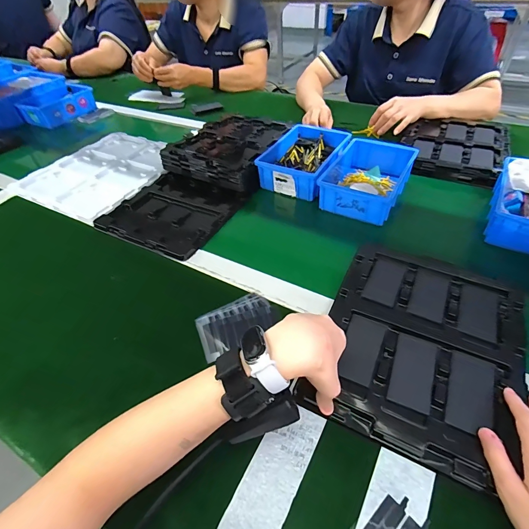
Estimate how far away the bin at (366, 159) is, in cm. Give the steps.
Edges: (326, 169), (402, 191)
Real size ≈ 15.9 cm
Size in pixels = √((402 - 326)² + (191 - 169)²) = 79 px
Focal length ≈ 320 px
Depth = focal length × real size / size in pixels = 320 × 15.9 / 79 = 64.4 cm
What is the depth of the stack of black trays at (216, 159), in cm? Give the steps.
Edges: (162, 165), (288, 127)
Real size ≈ 31.7 cm
Size in pixels = √((288 - 162)² + (165 - 127)²) = 132 px
Depth = focal length × real size / size in pixels = 320 × 31.7 / 132 = 76.8 cm
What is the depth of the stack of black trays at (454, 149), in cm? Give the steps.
Edges: (399, 141), (509, 150)
Real size ≈ 26.0 cm
Size in pixels = √((509 - 399)² + (150 - 141)²) = 110 px
Depth = focal length × real size / size in pixels = 320 × 26.0 / 110 = 75.6 cm
